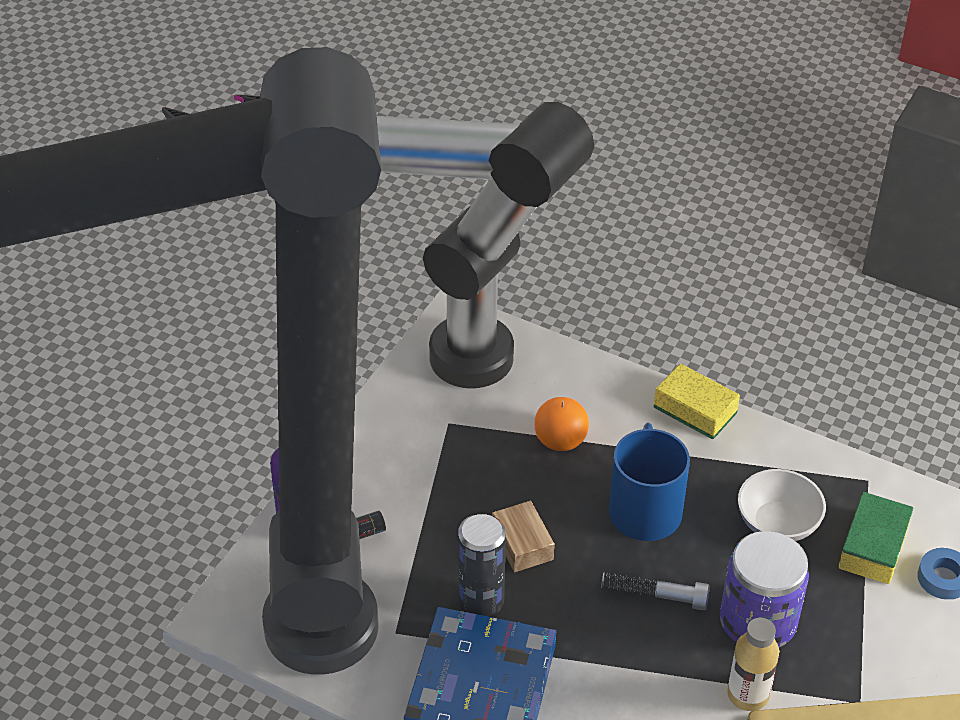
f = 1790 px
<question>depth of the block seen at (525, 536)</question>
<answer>approximately 2.11 metres</answer>
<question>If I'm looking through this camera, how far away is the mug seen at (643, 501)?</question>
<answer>approximately 2.09 metres</answer>
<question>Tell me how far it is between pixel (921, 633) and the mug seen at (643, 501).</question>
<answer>approximately 0.35 metres</answer>
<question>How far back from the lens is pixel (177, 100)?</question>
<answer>approximately 3.73 metres</answer>
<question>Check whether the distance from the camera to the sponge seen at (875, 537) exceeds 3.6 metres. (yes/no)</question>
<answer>no</answer>
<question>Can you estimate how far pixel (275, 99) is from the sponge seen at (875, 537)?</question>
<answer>approximately 0.97 metres</answer>
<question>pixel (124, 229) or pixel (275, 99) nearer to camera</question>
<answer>pixel (275, 99)</answer>
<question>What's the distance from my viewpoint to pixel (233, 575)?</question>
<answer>approximately 2.11 metres</answer>
